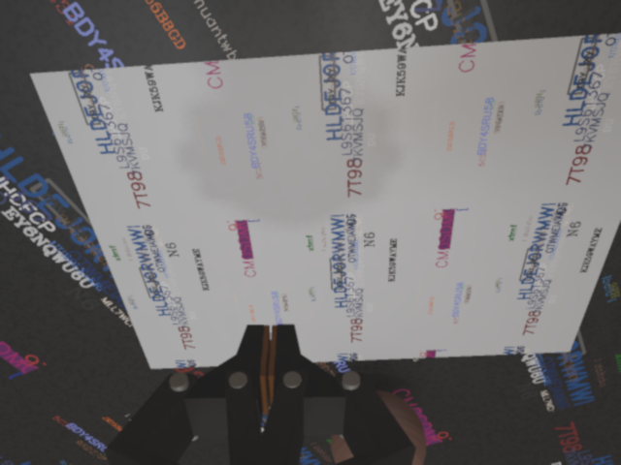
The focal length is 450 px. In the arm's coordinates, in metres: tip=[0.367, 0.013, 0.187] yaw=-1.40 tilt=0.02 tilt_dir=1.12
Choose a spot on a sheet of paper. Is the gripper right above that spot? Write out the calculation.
Sheet of paper: at (352, 196)
Going straight down, the gripper lands at: (288, 169)
Gap right in the picture ≈ 0.035 m
Gap up in the picture ≈ -0.015 m
Picture right, in the arm's axes = (cos(yaw), sin(yaw)) = (cos(-1.40), sin(-1.40)) = (0.170, -0.985)
Picture up, in the arm's axes = (-sin(yaw), cos(yaw)) = (0.985, 0.170)
Move = gap right * picture right + gap up * picture up = 0.035 * (0.170, -0.985) + (-0.015) * (0.985, 0.170) = (-0.009, -0.037) m
New position = tip + move = (0.367, 0.013) + (-0.009, -0.037) = (0.358, -0.024) m
Distance to move = sqrt((-0.009)^2 + (-0.037)^2) = 0.038 m
Lined up (within 0.02 m)? 0.038 >= 0.02, so no
